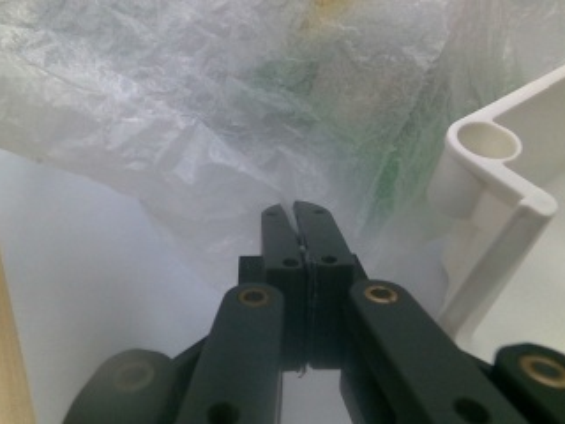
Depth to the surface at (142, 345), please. Approx. 153 millimeters
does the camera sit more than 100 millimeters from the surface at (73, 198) Yes
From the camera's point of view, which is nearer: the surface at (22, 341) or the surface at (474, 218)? The surface at (474, 218)
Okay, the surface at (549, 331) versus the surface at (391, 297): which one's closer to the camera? The surface at (391, 297)
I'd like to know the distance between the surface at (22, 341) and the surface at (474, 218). Approx. 178 millimeters
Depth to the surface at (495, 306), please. Approx. 163 millimeters
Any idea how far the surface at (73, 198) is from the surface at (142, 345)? Approx. 98 millimeters
